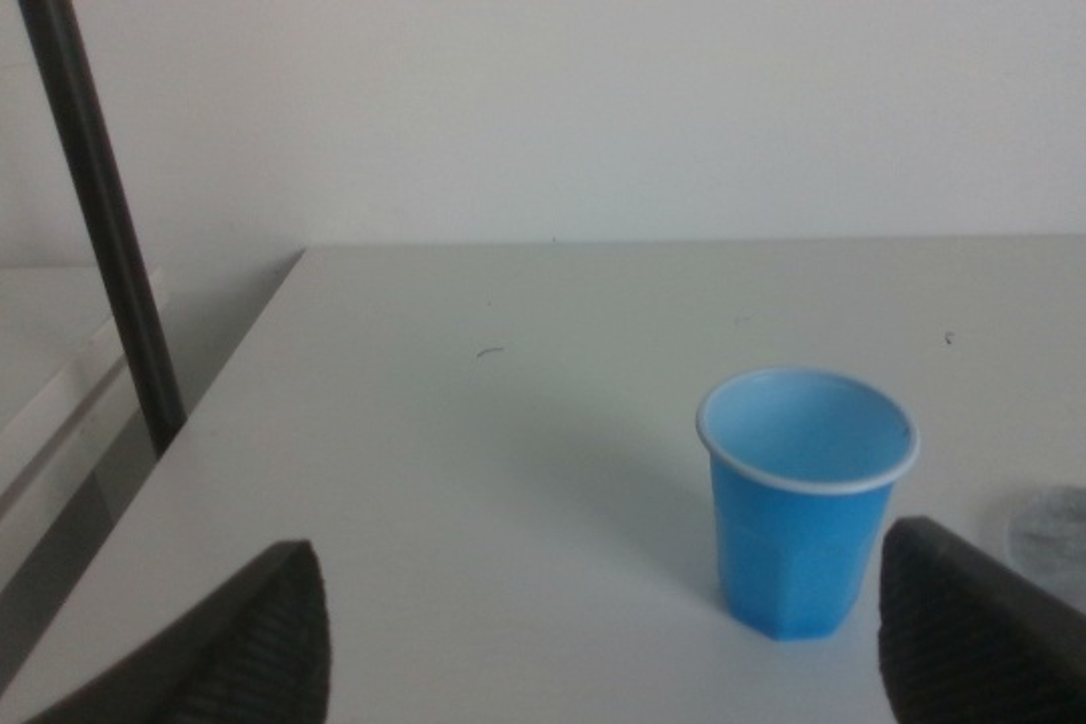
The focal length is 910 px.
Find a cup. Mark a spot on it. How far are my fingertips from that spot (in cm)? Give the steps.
Where the fingertips would meet: at (610, 599), depth ≈ 11.9 cm
Cup: at (811, 441), depth ≈ 35.5 cm
Forward = object depth - fingertip depth = 35.5 - 11.9 = 23.6 cm
Right of the fingertips ≈ 8.6 cm
Down from the fingertips ≈ 0.0 cm
Distance = √(forward² + right² + down²) = √(23.6² + 8.6² + 0.0²) = 25.1 cm
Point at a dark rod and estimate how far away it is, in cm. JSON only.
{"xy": [141, 342], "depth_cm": 46.2}
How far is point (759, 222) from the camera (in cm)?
64.4
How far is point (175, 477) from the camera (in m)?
0.432
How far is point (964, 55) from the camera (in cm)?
58.1
